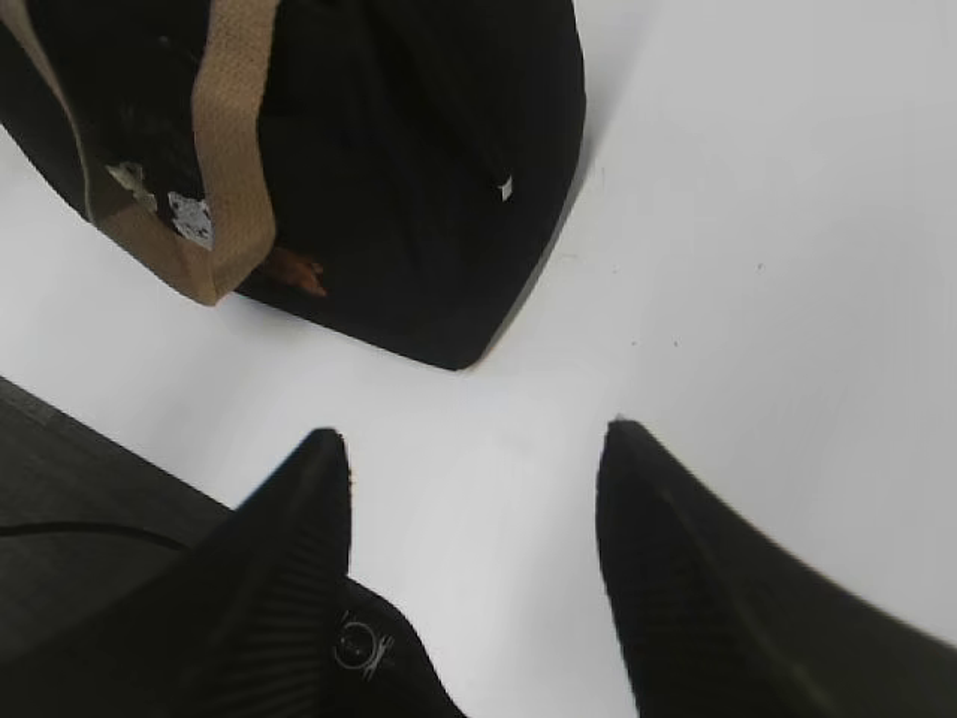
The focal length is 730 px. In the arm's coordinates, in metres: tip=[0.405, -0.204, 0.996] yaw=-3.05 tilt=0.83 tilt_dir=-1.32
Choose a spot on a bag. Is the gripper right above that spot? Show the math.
Bag: at (353, 163)
Where the gripper would land: (554, 575)
Offset right in the picture ≈ -0.048 m
Offset up in the picture ≈ 0.117 m
Picture right, in the arm's axes = (cos(yaw), sin(yaw)) = (cos(-3.05), sin(-3.05)) = (-0.996, -0.091)
Picture up, in the arm's axes = (-sin(yaw), cos(yaw)) = (0.091, -0.996)
Move = offset right × picture right + offset up × picture up = -0.048 × (-0.996, -0.091) + 0.117 × (0.091, -0.996) = (0.058, -0.112) m
Goal = tip + move = (0.405, -0.204) + (0.058, -0.112) = (0.463, -0.316) m
Distance to move = √(0.058² + (-0.112)²) = 0.126 m
Lined up (within 0.02 m)? 0.126 ≥ 0.02, so no
